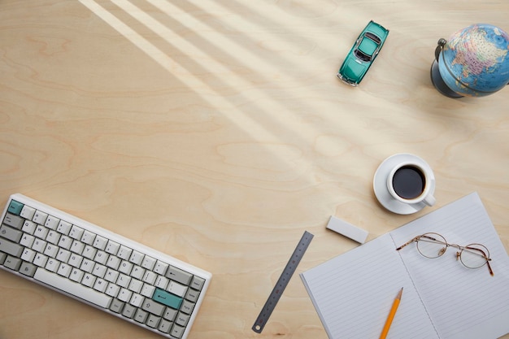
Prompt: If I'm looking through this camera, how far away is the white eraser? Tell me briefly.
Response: Maybe 850 millimeters.

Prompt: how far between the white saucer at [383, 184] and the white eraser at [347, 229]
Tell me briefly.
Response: Estimated: 85 millimeters.

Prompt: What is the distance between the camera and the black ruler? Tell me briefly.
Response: Somewhere near 854 millimeters.

